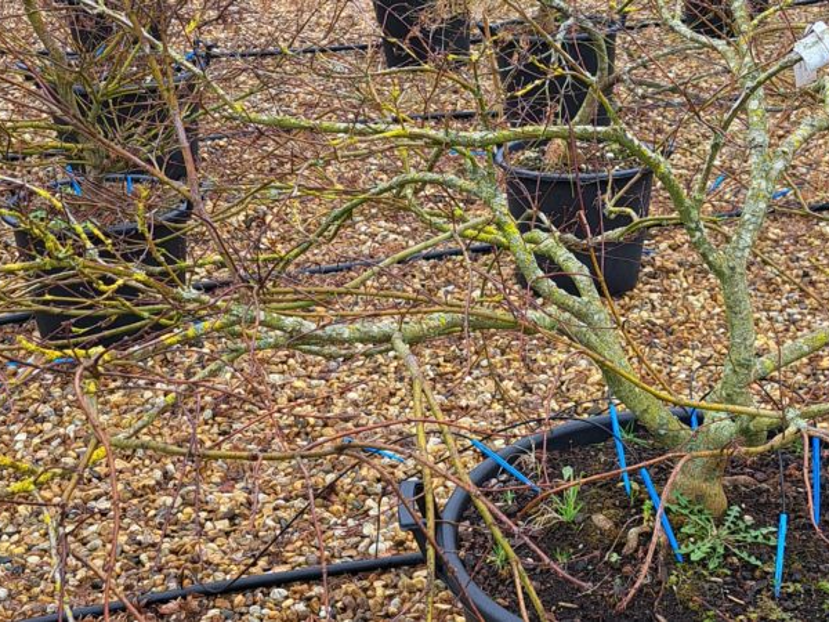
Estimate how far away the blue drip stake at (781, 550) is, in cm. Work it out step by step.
Edge pixels: (784, 513), (776, 596)
True span ~ 16.0 cm
Span in pixels = sqrt((784 - 776)**2 + (596 - 513)**2) = 83 px
Focal length ~ 1230 px
Distance = focal length * true span / span in pixels = 1230 * 16.0 / 83 = 237.1 cm
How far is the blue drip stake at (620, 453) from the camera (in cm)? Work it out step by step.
Edge pixels: (611, 402), (627, 494)
True span ~ 19.5 cm
Span in pixels = sqrt((627 - 611)**2 + (494 - 402)**2) = 93 px
Distance = focal length * true span / span in pixels = 1230 * 19.5 / 93 = 257.9 cm
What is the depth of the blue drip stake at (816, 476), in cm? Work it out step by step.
Edge pixels: (816, 437), (816, 524)
True span ~ 16.6 cm
Span in pixels = 524 - 437 = 87 px
Distance = focal length * true span / span in pixels = 1230 * 16.6 / 87 = 234.7 cm
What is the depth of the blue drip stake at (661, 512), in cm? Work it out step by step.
Edge pixels: (640, 467), (683, 561)
True span ~ 20.1 cm
Span in pixels = sqrt((683 - 640)**2 + (561 - 467)**2) = 103 px
Distance = focal length * true span / span in pixels = 1230 * 20.1 / 103 = 240.0 cm
